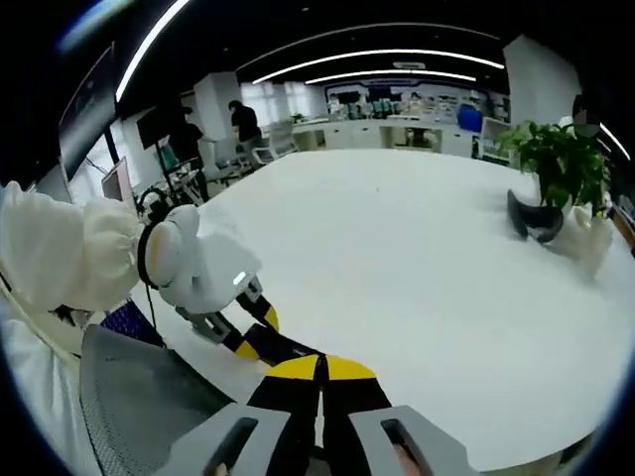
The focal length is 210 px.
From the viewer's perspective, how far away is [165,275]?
0.096 m

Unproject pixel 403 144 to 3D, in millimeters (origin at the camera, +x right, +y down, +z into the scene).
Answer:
(1340, -1755, 2828)

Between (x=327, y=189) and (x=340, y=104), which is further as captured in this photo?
(x=340, y=104)

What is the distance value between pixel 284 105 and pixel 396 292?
4798 millimetres

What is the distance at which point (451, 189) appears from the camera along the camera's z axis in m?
0.508

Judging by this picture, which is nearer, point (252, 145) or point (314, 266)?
point (314, 266)

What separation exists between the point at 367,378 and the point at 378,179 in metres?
0.635

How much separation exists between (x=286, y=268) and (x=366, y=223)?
194mm

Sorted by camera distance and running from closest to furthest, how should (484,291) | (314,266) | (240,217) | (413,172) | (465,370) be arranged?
(465,370)
(484,291)
(314,266)
(240,217)
(413,172)

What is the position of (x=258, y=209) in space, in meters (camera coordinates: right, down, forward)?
(-0.180, -0.131, 0.591)

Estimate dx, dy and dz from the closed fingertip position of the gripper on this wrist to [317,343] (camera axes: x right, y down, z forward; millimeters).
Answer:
(-14, 58, 121)

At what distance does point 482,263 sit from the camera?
0.947 feet

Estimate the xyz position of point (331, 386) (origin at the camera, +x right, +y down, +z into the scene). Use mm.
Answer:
(5, 53, 72)

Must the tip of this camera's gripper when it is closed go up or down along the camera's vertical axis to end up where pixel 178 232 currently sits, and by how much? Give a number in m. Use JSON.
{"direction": "up", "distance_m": 0.068}

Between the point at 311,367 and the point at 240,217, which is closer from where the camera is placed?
the point at 311,367

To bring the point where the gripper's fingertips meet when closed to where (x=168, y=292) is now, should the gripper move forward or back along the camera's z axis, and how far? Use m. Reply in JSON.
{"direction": "back", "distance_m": 0.023}

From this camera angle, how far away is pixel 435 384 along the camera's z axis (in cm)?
17.5

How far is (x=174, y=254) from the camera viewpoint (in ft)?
0.320

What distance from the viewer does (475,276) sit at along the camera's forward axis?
27.3 cm

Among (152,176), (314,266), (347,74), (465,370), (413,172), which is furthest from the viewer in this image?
(347,74)

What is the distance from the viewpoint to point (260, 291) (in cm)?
23.7

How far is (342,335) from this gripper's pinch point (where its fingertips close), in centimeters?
13.4

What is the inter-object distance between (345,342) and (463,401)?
16.8cm

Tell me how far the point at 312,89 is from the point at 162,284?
17.888 ft

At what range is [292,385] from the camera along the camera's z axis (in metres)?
0.071

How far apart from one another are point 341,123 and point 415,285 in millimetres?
2535

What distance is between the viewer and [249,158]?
89.48 inches
